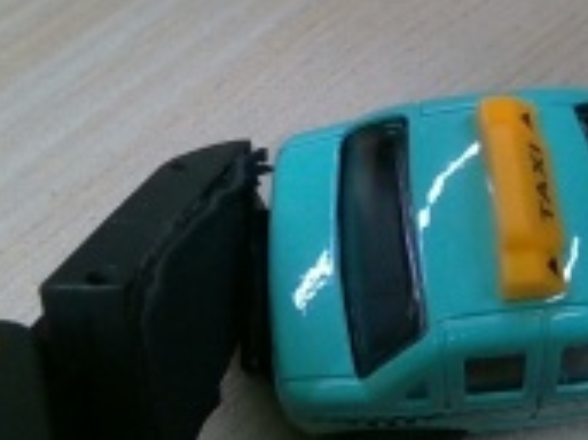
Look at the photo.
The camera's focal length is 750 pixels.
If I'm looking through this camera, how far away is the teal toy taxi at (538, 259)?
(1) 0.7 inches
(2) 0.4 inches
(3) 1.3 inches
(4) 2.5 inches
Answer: (4) 2.5 inches
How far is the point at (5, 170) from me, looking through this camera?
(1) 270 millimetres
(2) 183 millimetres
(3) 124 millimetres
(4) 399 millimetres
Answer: (3) 124 millimetres
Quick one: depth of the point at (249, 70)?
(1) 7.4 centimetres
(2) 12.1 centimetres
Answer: (2) 12.1 centimetres
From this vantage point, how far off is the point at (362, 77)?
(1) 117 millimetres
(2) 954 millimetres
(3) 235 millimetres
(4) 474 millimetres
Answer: (1) 117 millimetres
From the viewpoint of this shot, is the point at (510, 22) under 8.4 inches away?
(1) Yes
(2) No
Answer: (1) Yes
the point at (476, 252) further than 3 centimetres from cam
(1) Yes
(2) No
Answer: (1) Yes
